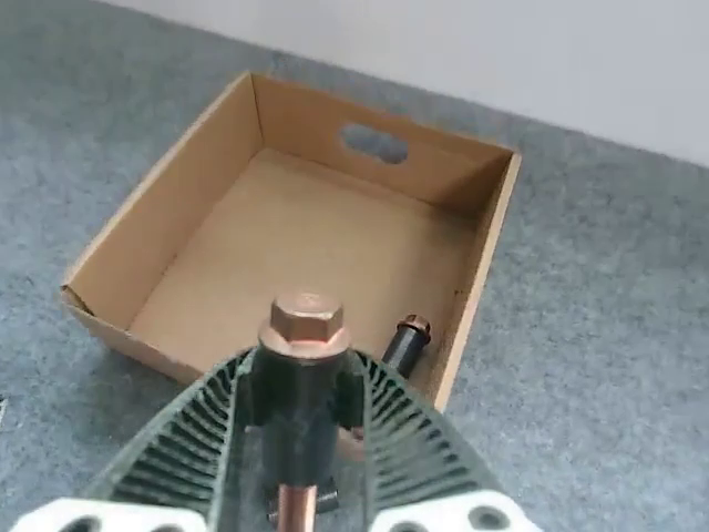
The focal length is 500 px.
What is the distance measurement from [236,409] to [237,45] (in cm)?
41.4

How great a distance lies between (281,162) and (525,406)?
0.23 metres

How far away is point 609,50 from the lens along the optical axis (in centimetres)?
33.8

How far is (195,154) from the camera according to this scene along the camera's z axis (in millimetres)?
301

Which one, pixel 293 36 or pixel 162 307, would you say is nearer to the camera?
pixel 162 307

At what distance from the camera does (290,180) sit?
36.7 centimetres

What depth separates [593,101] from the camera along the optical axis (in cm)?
37.4

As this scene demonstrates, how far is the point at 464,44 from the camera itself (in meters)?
0.37

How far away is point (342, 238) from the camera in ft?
1.12

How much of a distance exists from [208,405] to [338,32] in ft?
1.22

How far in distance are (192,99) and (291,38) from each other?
0.10 m

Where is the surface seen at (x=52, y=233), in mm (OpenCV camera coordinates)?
(-195, -17, 337)

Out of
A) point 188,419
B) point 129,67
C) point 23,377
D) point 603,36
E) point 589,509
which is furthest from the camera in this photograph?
point 129,67

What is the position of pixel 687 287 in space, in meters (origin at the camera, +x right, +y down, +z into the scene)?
(0.225, 0.019, 0.333)

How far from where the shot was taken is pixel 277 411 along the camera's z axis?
111 mm

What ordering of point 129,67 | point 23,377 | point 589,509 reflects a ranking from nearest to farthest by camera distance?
point 589,509 < point 23,377 < point 129,67

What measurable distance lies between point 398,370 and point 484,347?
62 mm

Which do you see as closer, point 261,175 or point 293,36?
point 261,175

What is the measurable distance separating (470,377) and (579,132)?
0.23 metres

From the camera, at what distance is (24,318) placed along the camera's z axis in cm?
31.2

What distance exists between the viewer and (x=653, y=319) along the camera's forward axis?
31.8 centimetres

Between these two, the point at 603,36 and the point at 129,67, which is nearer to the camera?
the point at 603,36

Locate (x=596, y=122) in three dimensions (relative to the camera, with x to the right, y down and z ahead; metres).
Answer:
(0.192, -0.105, 0.389)
